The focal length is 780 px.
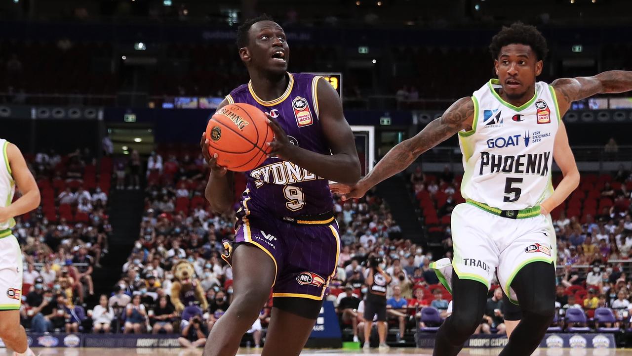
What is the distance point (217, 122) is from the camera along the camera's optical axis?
4.43 meters

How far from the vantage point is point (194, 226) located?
866 inches

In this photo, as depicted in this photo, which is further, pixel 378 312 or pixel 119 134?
pixel 119 134

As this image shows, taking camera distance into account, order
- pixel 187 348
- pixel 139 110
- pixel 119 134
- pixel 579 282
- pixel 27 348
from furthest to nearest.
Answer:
1. pixel 119 134
2. pixel 139 110
3. pixel 579 282
4. pixel 187 348
5. pixel 27 348

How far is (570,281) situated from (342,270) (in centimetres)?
519

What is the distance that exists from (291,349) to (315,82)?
5.46 feet

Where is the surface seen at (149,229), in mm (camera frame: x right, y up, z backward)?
(-4721, -1452, -22141)

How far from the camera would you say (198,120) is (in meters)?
29.2

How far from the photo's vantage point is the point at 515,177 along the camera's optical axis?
529 cm

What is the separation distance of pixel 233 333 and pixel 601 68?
3188 cm

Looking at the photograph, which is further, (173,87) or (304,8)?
(304,8)

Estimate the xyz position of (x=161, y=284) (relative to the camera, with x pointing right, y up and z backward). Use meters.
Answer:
(-3.40, -2.33, -17.11)

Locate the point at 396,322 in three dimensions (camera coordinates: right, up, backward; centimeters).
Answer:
(173, -309, -1673)

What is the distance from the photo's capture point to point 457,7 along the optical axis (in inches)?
1463

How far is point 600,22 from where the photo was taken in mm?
32375

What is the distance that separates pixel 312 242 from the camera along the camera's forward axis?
4836mm

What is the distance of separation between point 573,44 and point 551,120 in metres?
29.2

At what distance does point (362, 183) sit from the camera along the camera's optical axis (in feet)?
17.9

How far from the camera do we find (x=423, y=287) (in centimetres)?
1742

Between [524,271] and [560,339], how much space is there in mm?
11934

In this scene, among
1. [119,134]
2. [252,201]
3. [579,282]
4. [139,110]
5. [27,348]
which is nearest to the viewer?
[252,201]

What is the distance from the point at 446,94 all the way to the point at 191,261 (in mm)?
16692
